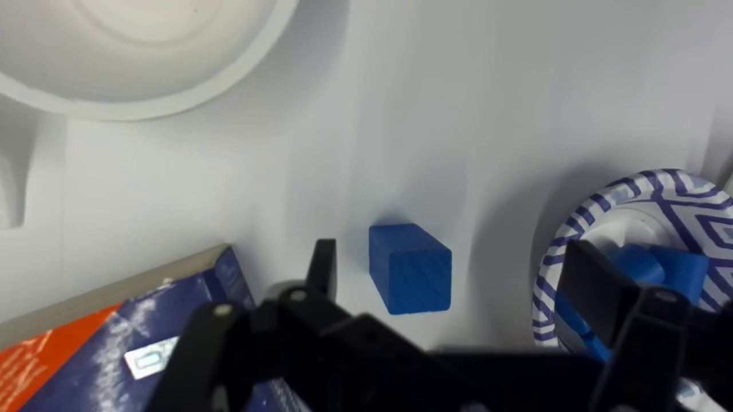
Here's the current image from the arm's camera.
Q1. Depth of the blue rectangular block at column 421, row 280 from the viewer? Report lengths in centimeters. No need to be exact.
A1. About 20 centimeters

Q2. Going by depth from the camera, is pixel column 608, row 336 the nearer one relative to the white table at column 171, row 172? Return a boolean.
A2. True

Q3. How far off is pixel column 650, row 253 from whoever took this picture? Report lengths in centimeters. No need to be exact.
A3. About 26 centimeters

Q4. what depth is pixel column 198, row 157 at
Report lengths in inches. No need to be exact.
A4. About 9 inches

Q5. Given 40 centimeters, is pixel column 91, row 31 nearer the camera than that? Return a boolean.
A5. True

